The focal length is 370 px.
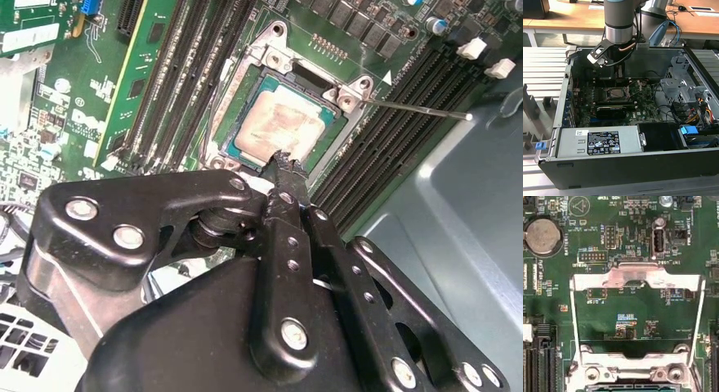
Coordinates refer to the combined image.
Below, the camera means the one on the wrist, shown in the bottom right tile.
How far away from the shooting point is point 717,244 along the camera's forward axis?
215mm

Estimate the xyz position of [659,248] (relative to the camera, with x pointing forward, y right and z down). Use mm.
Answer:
(203, 21, -25)

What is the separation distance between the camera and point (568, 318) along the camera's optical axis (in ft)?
0.69

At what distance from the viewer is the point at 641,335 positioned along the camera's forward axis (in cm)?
21.0

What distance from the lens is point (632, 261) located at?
0.21 m

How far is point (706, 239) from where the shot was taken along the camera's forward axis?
21.5cm

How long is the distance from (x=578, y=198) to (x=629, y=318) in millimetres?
76

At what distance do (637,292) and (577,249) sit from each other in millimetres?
43

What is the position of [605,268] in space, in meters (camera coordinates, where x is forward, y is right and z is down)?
(0.209, -0.009, -0.014)

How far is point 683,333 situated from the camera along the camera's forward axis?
21.0 centimetres

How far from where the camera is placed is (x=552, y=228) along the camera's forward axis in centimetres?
21.0

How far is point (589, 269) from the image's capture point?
0.699 feet

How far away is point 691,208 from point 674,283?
6.9cm

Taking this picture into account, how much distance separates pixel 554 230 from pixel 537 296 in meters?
0.04
